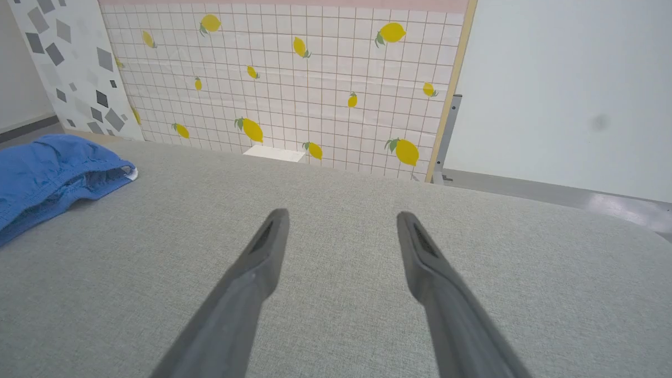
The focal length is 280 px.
- point column 616, row 153 range from camera: 932 mm
- nearer item, point column 395, row 132 vs point column 243, row 132: point column 395, row 132
- foreground pick, point column 433, row 271 vs point column 322, row 318: point column 433, row 271
- 3D distance between point column 322, row 318 and point column 243, row 132: 953 mm
- point column 95, row 250 to point column 395, row 132 straight line: 814 mm
- point column 616, row 153 to point column 638, row 270 dist: 904 mm
